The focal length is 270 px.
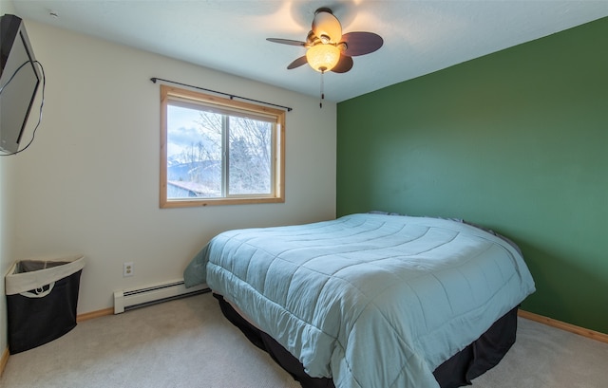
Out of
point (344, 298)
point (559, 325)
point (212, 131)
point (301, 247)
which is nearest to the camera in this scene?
point (344, 298)

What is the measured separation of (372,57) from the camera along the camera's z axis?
258 centimetres

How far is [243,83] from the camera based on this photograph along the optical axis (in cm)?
309

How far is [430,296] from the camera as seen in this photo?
1.26 meters

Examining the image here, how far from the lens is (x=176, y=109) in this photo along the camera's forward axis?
9.04 ft

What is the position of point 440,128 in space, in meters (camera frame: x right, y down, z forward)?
(1.45, -0.70, 2.90)

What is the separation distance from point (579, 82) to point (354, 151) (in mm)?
2205

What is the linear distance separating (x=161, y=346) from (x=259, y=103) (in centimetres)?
254

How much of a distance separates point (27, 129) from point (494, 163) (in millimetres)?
3860

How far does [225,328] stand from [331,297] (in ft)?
4.16

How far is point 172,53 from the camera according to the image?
8.36ft

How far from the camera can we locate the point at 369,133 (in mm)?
3580

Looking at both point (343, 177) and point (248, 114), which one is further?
point (343, 177)

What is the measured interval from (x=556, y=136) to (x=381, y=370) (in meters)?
2.40

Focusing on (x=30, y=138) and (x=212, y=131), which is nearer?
(x=30, y=138)

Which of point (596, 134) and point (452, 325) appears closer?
point (452, 325)

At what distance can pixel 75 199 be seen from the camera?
220 cm

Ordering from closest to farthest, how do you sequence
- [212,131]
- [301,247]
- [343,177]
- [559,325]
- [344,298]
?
1. [344,298]
2. [301,247]
3. [559,325]
4. [212,131]
5. [343,177]

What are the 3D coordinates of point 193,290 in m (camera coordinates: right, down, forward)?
(-1.12, 0.98, 2.76)

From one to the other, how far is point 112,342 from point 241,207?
1.63 m

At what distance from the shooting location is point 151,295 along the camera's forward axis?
2.49m

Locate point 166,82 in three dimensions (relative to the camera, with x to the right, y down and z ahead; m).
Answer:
(-1.30, -1.07, 2.60)

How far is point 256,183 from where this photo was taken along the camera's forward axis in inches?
132
